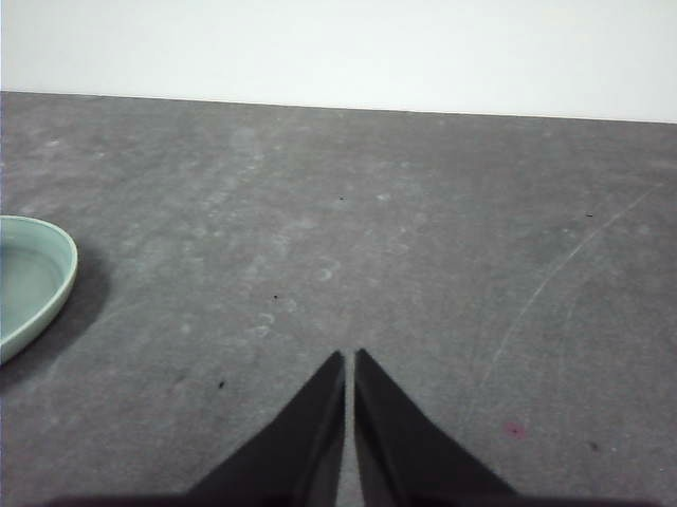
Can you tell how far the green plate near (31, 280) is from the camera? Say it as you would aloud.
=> Thirty-four centimetres.
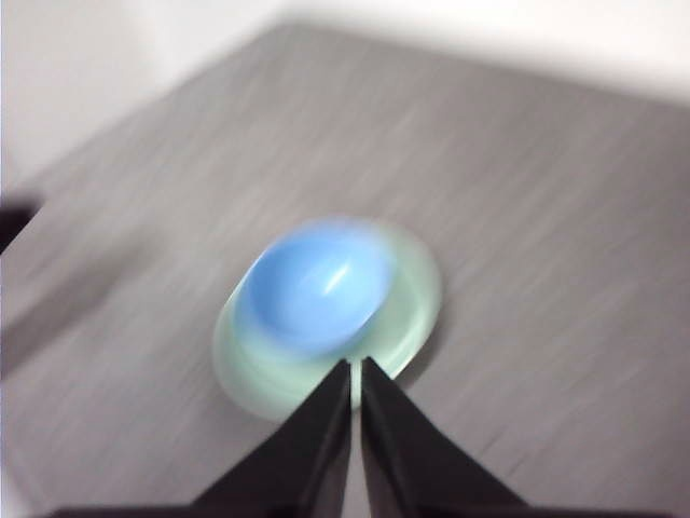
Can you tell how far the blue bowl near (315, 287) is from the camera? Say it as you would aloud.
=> Forty-nine centimetres.
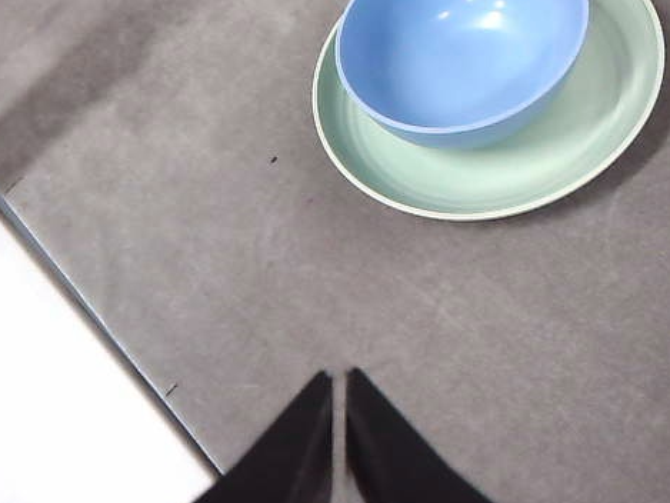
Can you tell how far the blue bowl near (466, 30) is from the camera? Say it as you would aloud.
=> Forty centimetres.
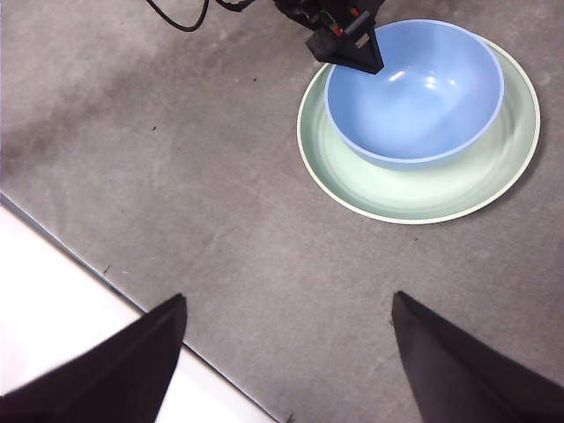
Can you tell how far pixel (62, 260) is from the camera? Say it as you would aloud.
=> Forty centimetres.
